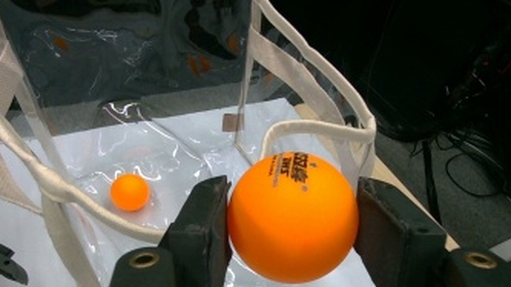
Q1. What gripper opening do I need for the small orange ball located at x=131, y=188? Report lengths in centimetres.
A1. 3.8

